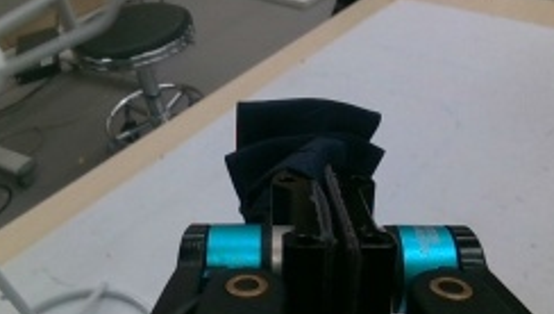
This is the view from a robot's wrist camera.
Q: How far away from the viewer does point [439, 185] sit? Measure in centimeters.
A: 38.6 cm.
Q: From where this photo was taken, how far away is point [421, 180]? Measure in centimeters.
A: 39.3 cm.
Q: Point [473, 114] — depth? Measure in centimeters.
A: 44.8 cm.
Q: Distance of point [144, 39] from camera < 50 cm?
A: No.
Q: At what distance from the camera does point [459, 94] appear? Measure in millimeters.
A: 476 mm.
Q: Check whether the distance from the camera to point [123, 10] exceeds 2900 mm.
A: No.
